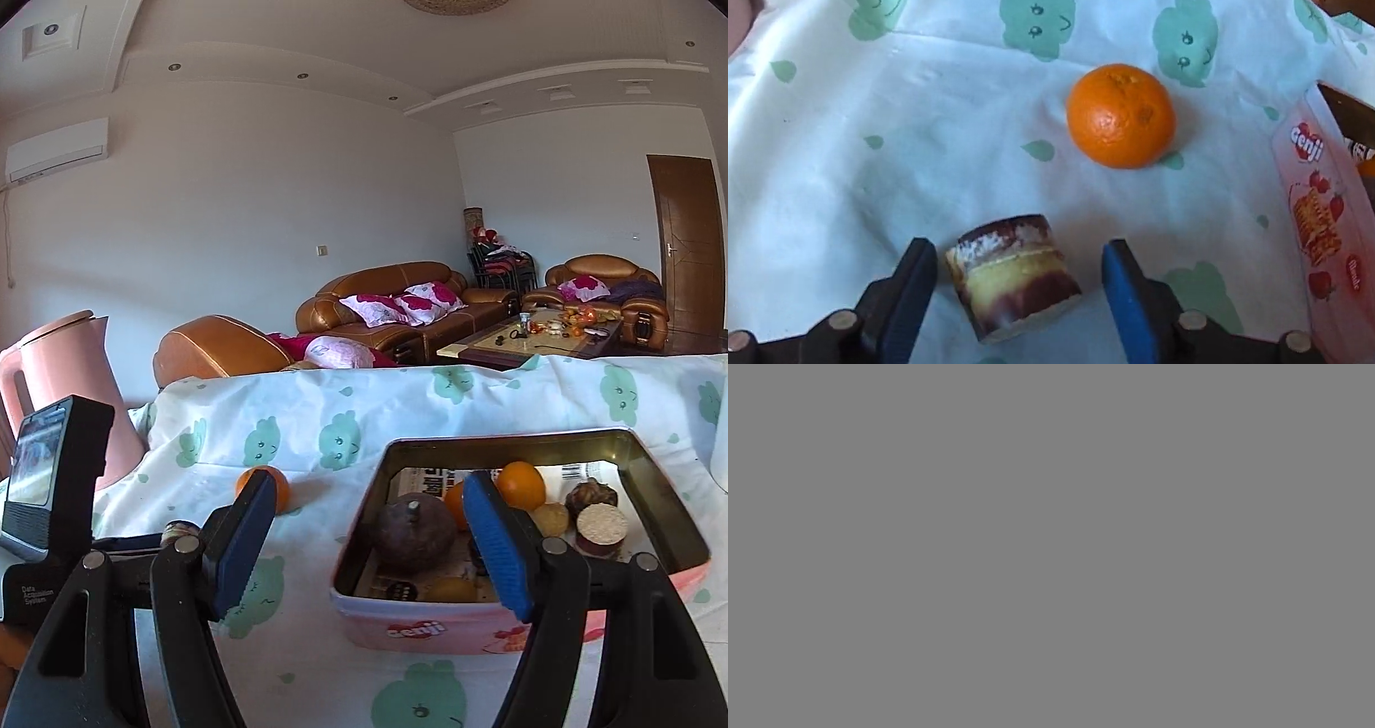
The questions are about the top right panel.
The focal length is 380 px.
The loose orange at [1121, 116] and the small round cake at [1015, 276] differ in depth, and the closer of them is the small round cake.
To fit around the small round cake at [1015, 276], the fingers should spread 1.2 inches.
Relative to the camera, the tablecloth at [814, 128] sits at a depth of 5.9 inches.
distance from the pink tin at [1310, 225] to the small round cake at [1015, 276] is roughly 5.8 inches
